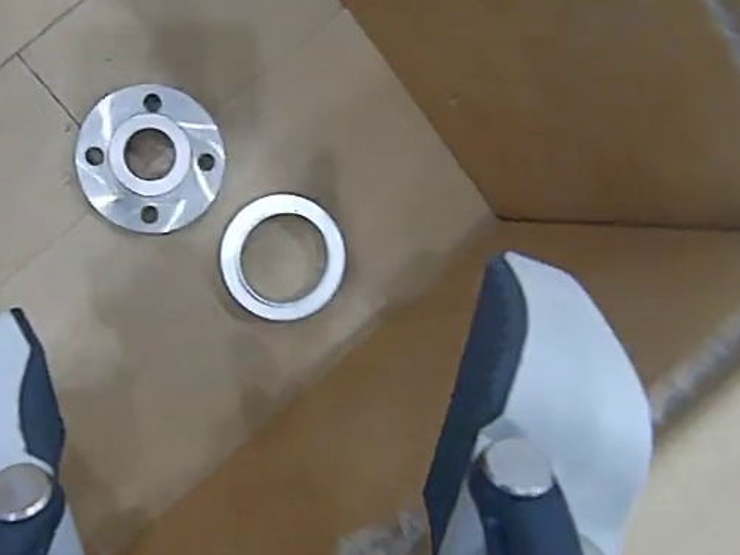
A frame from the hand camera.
Is the round metal flanged bushing at pixel (x=145, y=204) more than 31 millimeters in width?
=> yes
If I'm looking through this camera, how far away is the round metal flanged bushing at pixel (x=145, y=204)? Reply in plain English.
=> The round metal flanged bushing at pixel (x=145, y=204) appears at a camera distance of 280 millimeters.
